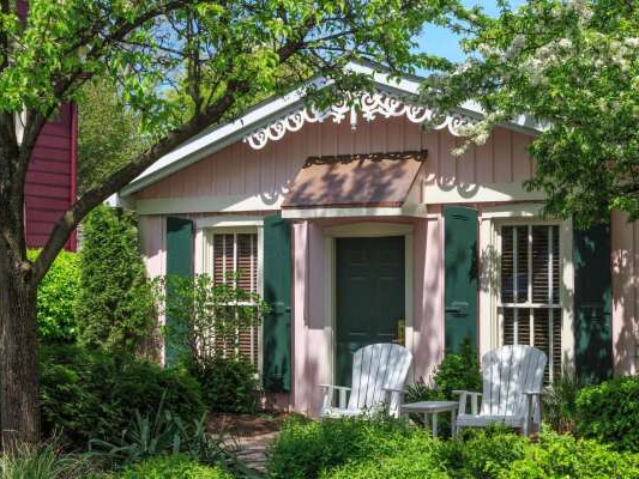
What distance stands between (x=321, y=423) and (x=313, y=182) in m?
5.12

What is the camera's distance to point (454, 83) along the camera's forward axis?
9.76m

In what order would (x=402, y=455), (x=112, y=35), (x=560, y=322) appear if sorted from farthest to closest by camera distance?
(x=560, y=322), (x=112, y=35), (x=402, y=455)

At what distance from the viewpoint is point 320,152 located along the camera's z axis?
12.0 m

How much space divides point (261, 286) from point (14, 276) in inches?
206

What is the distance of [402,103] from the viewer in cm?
1105

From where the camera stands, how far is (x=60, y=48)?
6.44 meters

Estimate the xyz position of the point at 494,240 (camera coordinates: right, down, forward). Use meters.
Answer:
(1.82, 0.01, 10.85)

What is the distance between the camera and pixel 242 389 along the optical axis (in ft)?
39.0

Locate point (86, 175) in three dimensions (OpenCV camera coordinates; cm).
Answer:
(-698, -192, 3151)

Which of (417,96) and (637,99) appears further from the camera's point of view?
(417,96)

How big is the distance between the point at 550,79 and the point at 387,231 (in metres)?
3.39

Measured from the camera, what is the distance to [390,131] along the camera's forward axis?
11593 mm

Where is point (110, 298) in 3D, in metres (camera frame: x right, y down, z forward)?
(-2.51, 0.72, 12.66)

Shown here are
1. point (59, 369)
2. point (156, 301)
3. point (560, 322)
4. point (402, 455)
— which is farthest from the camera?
point (156, 301)

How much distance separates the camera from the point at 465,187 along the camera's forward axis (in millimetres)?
11029

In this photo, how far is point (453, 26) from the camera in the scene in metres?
11.8

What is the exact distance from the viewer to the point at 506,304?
10.8m

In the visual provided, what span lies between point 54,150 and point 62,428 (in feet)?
32.5

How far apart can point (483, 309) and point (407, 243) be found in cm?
121

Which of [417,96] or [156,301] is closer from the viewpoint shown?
[417,96]

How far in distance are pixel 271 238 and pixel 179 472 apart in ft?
20.1

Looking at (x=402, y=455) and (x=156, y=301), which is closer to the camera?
(x=402, y=455)
